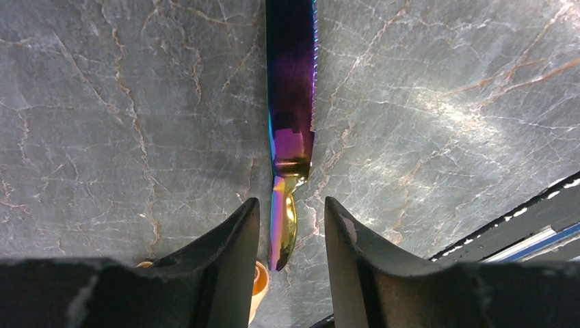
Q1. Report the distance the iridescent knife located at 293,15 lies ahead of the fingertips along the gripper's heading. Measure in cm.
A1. 1.4 centimetres

